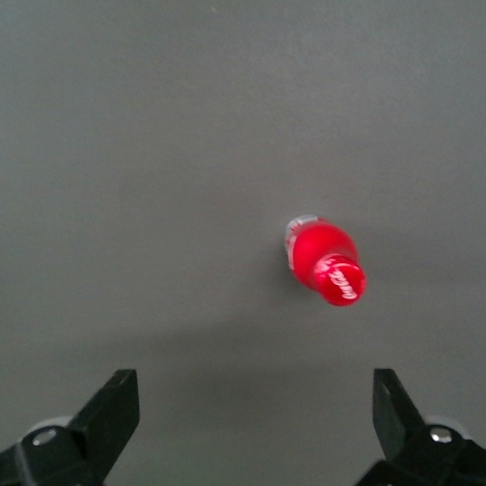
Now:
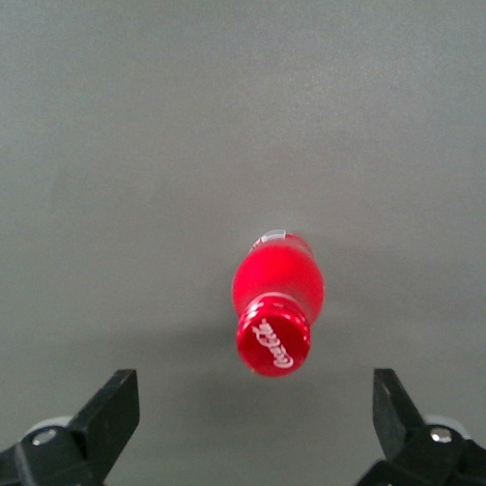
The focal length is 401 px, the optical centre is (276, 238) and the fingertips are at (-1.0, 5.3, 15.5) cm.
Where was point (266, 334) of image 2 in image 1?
[338, 277]
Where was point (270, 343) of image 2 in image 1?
[341, 283]
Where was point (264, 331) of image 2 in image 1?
[337, 275]
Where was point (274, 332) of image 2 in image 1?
[344, 276]
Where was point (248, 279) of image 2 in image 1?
[305, 248]
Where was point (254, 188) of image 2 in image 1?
[286, 183]
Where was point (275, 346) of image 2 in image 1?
[344, 285]
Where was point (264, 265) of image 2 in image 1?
[317, 237]
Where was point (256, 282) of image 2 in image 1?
[314, 249]
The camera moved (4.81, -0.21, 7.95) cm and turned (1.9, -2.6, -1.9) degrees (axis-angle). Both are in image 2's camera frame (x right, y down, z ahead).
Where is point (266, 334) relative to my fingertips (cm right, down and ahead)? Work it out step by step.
In image 1: (338, 277)
Lens distortion: small
With the camera's turn undone = (338, 277) rotated by (-1.9, 2.6, 1.9) degrees = (355, 293)
Shift in x = 355 - 266 = 89 px
Pixels from centre = 355 - 276 = 79 px
Depth = (focal length * move right - pixels from centre * move ahead) / shift = (401 * 4.81 - 79 * 7.95) / 89 = (1928.81 - 628.05) / 89 = 1300.76 / 89 = 14.6 cm
Right of the camera = (x - centre x) * depth / focal length = (266 - 276) * 14.6 / 401 = -0.4 cm
Down from the camera = (y - centre y) * depth / focal length = (334 - 238) * 14.6 / 401 = 3.5 cm
From the fingertips = (right, down, depth) - fingertips = (-0.4, 3.5, 14.6) - (-1.0, 5.3, 15.5) = (0.6, -1.8, -0.9) cm
Between the fingers? no
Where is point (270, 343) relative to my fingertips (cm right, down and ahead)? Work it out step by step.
In image 1: (341, 283)
Lens distortion: small
With the camera's turn undone = (341, 283) rotated by (-1.9, 2.6, 1.9) degrees = (358, 299)
Shift in x = 358 - 270 = 88 px
Pixels from centre = 358 - 276 = 82 px
Depth = (focal length * move right - pixels from centre * move ahead) / shift = (401 * 4.81 - 82 * 7.95) / 88 = (1928.81 - 651.9) / 88 = 1276.91 / 88 = 14.5 cm
Right of the camera = (x - centre x) * depth / focal length = (270 - 276) * 14.5 / 401 = -0.2 cm
Down from the camera = (y - centre y) * depth / focal length = (343 - 238) * 14.5 / 401 = 3.8 cm
From the fingertips = (right, down, depth) - fingertips = (-0.2, 3.8, 14.5) - (-1.0, 5.3, 15.5) = (0.8, -1.5, -1.0) cm
Between the fingers? maybe
